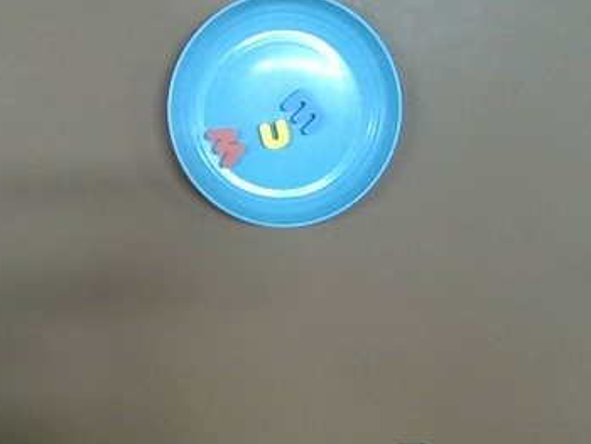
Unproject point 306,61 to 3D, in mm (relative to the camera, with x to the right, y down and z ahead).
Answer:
(9, -137, 561)

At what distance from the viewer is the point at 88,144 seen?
0.563m

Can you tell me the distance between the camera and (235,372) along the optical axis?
2.042ft

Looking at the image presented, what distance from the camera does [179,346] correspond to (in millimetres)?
612

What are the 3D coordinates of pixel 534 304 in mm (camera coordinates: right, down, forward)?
(225, 78, 635)

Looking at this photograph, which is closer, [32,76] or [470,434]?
[32,76]

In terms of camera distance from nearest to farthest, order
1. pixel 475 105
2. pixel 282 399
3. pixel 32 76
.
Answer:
pixel 32 76
pixel 475 105
pixel 282 399

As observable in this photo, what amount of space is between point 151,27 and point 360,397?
39.4 centimetres

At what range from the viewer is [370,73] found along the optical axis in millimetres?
562

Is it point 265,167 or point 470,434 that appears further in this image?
point 470,434

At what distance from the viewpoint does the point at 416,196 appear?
60.1 cm

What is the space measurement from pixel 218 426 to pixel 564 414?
34.2 centimetres

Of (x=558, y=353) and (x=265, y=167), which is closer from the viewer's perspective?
(x=265, y=167)

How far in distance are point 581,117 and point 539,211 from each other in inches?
3.60

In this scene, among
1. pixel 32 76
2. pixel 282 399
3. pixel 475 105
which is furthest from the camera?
pixel 282 399

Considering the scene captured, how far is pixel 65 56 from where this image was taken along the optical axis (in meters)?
0.546

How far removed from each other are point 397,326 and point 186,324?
199 mm

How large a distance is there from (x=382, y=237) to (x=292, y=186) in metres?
0.097

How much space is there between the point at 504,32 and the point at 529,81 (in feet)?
0.161

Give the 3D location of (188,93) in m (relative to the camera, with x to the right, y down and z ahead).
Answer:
(-0.091, -0.109, 0.549)

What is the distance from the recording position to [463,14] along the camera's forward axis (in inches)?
22.48

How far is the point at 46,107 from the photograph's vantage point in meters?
0.553

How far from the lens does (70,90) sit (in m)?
0.552
